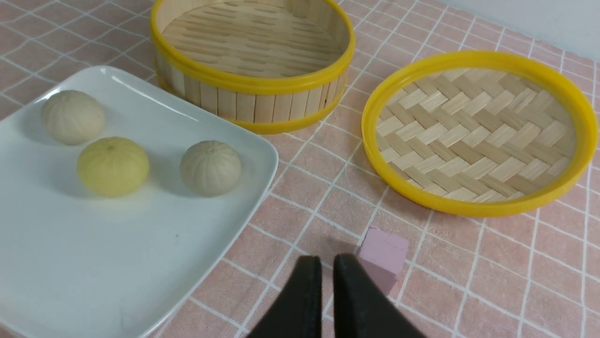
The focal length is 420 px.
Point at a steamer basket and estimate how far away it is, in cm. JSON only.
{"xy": [255, 54], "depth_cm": 49.6}
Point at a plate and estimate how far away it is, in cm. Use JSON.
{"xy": [107, 259], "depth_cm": 32.8}
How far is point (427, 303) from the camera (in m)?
0.346
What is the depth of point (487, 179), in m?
0.411
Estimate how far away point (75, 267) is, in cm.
32.0
